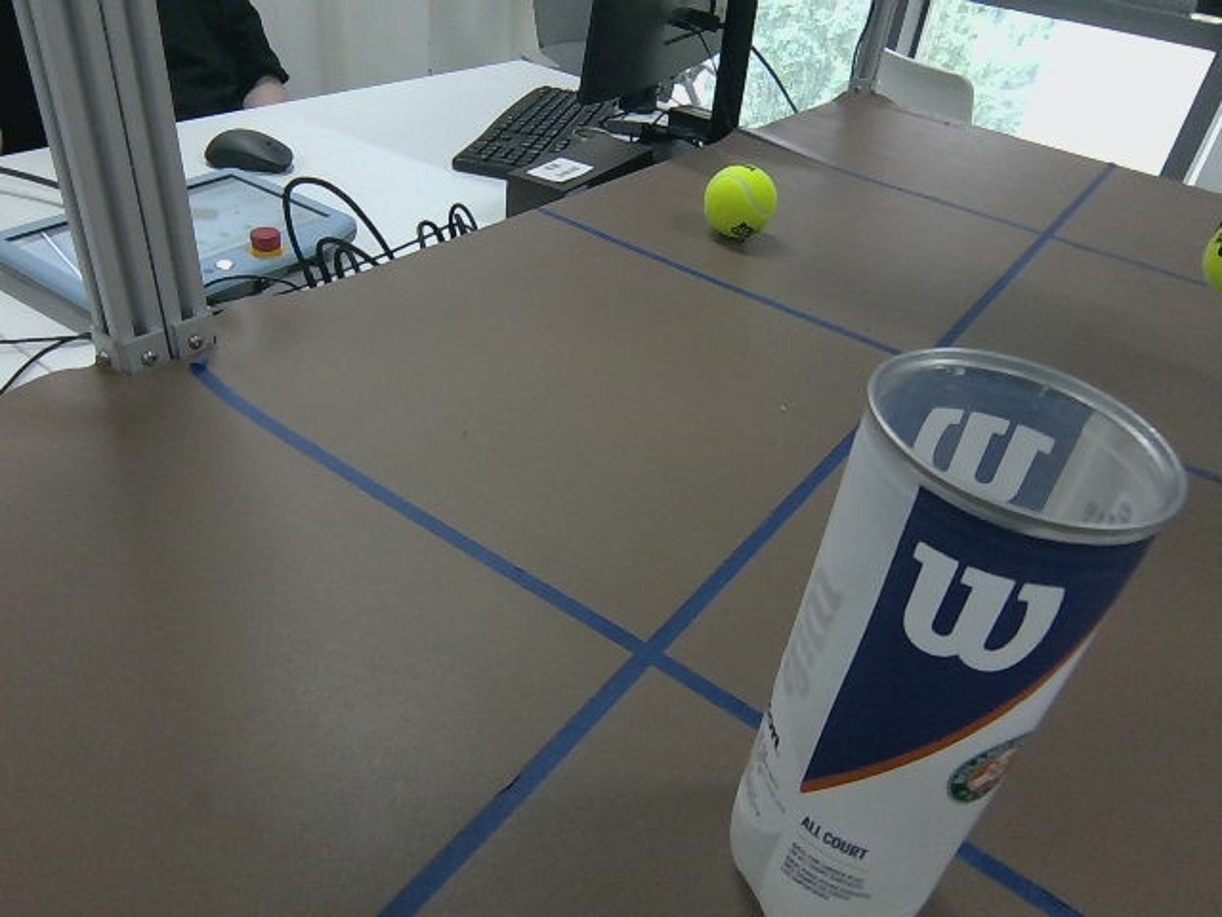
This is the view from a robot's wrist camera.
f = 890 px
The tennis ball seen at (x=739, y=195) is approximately 0.062m in width.
